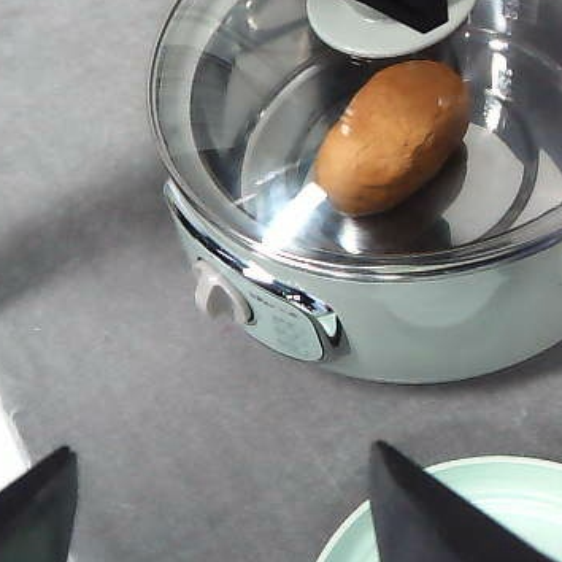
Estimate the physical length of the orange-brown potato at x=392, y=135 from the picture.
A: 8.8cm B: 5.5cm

A

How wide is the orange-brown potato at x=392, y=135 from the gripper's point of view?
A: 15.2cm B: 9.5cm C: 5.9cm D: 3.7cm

C

